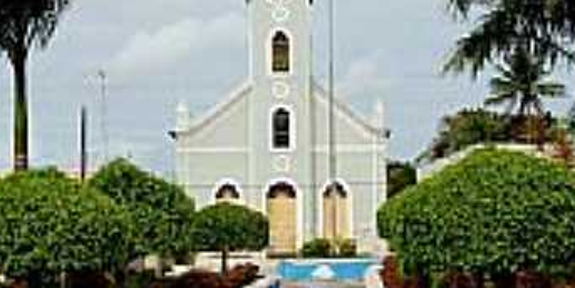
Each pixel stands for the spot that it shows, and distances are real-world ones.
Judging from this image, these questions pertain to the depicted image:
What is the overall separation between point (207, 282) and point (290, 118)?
36311 millimetres

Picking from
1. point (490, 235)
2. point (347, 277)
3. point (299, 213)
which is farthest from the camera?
point (299, 213)

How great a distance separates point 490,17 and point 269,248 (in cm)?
3368

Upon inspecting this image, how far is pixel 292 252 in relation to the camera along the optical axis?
60.4m

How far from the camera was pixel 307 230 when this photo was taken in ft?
202

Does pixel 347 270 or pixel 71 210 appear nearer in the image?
pixel 71 210

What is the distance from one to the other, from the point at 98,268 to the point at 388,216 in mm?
6215

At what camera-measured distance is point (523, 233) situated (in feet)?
57.2

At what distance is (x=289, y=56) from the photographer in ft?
206

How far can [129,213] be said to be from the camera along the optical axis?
66.4 feet

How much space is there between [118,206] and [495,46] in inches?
387

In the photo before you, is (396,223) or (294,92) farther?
(294,92)

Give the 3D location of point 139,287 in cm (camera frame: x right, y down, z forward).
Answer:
(-206, 200, 2279)

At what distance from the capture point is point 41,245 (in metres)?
17.8

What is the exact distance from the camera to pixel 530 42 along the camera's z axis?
26972 mm

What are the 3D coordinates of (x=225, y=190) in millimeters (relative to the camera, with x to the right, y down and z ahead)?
(-2411, 1793, 63200)

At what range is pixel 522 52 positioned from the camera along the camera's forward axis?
27.4 m

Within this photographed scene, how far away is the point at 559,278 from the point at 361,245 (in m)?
36.9

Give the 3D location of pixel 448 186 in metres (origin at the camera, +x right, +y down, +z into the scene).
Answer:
(1.80, 0.48, 18.06)

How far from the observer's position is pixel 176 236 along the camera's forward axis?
2530 cm

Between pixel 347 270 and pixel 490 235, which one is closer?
pixel 490 235

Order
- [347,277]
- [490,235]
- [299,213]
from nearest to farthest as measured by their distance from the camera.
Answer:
[490,235], [347,277], [299,213]

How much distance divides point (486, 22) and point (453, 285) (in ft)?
23.7
